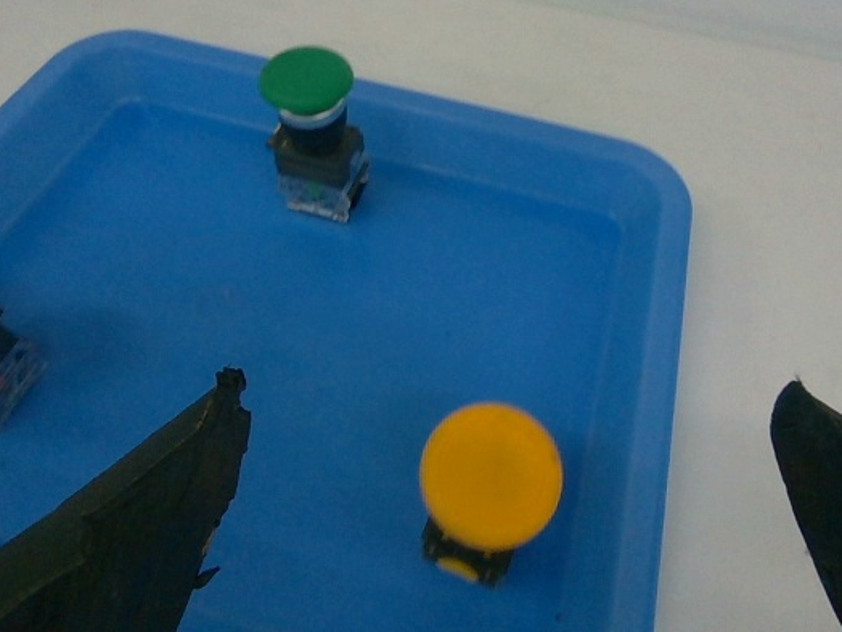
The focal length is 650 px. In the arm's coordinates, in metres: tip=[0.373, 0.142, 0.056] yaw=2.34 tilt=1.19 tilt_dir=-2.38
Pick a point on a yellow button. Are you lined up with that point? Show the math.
Yellow button: at (489, 488)
Going straight down, the gripper lands at: (481, 545)
Error right in the picture ~ 0.003 m
Error up in the picture ~ 0.014 m
Picture right, in the arm's axes = (cos(yaw), sin(yaw)) = (cos(2.34), sin(2.34)) = (-0.696, 0.718)
Picture up, in the arm's axes = (-sin(yaw), cos(yaw)) = (-0.718, -0.696)
Move = error right * picture right + error up * picture up = 0.003 * (-0.696, 0.718) + 0.014 * (-0.718, -0.696) = (-0.012, -0.008) m
New position = tip + move = (0.373, 0.142) + (-0.012, -0.008) = (0.361, 0.134) m
Distance to move = sqrt((-0.012)**2 + (-0.008)**2) = 0.014 m
Lined up (within 0.02 m)? 0.014 < 0.02, so yes
